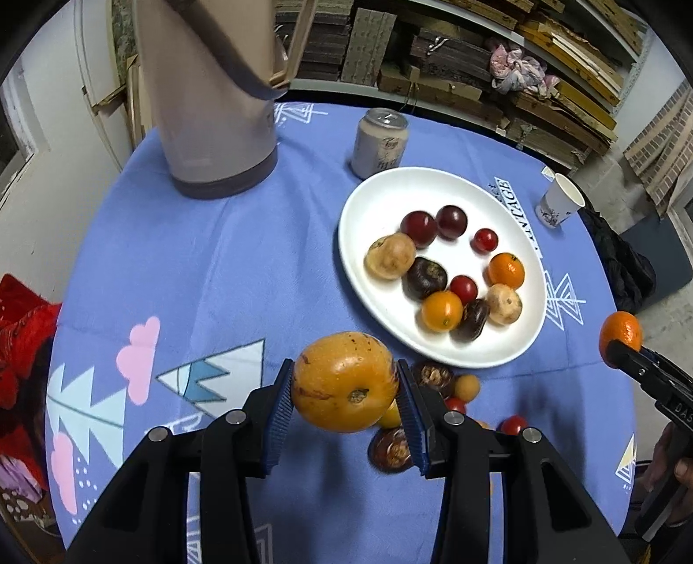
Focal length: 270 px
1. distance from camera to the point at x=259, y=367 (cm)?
21.6 centimeters.
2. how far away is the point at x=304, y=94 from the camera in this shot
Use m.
1.044 meters.
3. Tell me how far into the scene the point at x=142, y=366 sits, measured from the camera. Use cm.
19.5 centimeters.
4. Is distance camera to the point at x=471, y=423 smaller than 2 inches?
No.
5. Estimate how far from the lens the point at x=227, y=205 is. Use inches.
11.7 inches.
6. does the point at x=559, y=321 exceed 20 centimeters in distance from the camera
Yes.
